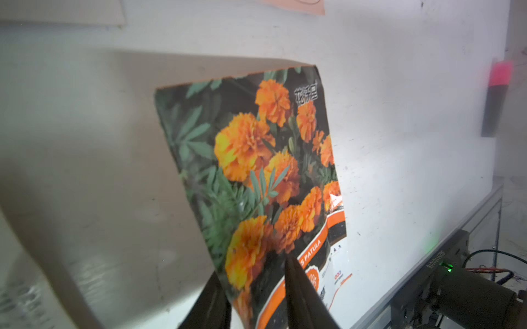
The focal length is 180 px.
From the wrist camera view, how far is the marigold packet from the fingertips?
A) 40.4 centimeters
B) 22.1 centimeters
C) 6.6 centimeters
D) 12.1 centimeters
C)
